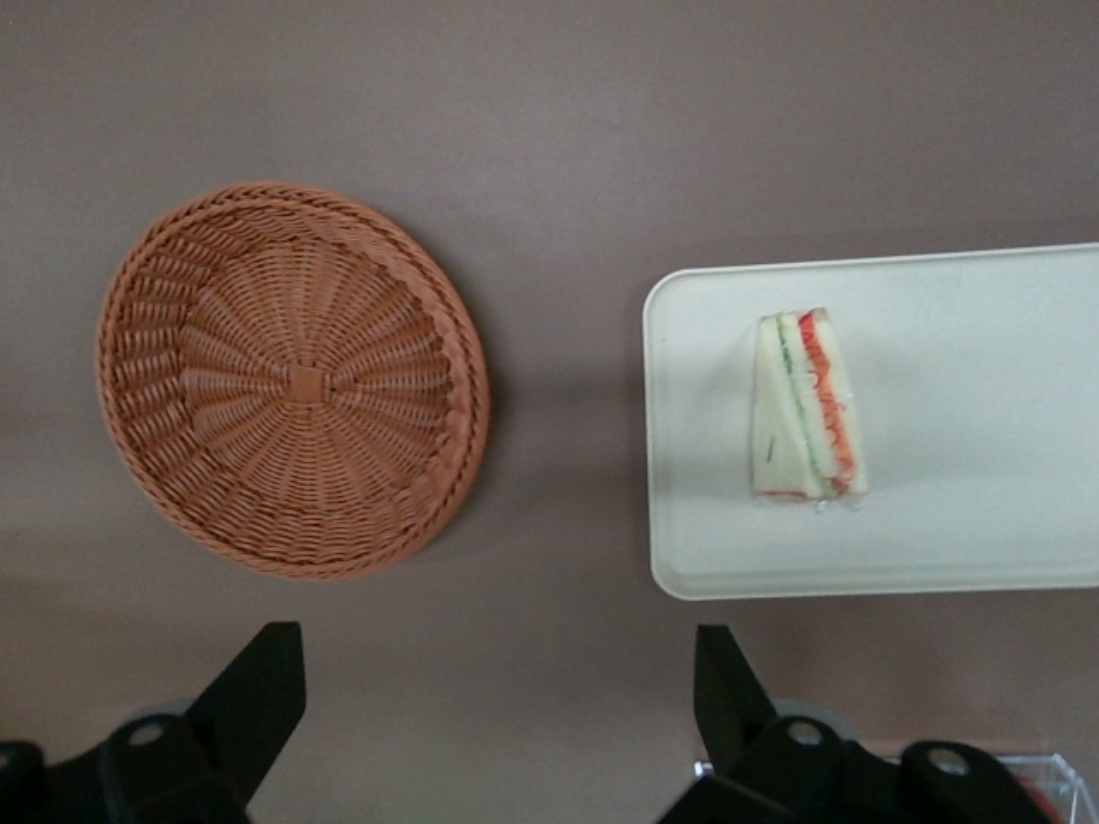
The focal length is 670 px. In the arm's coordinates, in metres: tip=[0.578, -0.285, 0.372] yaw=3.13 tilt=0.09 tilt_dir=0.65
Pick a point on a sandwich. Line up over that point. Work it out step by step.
Sandwich: pixel (807, 409)
Where the gripper would land: (567, 386)
Offset right in the picture ≈ 0.166 m
Offset up in the picture ≈ -0.006 m
Picture right, in the arm's axes = (cos(yaw), sin(yaw)) = (cos(3.13), sin(3.13)) = (-1.000, 0.012)
Picture up, in the arm's axes = (-sin(yaw), cos(yaw)) = (-0.012, -1.000)
Move = offset right × picture right + offset up × picture up = 0.166 × (-1.000, 0.012) + (-0.006) × (-0.012, -1.000) = (-0.166, 0.008) m
Target = tip + move = (0.578, -0.285) + (-0.166, 0.008) = (0.412, -0.277) m
Length of the move = √((-0.166)² + 0.008²) = 0.166 m
Lined up before the move (within 0.02 m)? 0.166 ≥ 0.02, so no
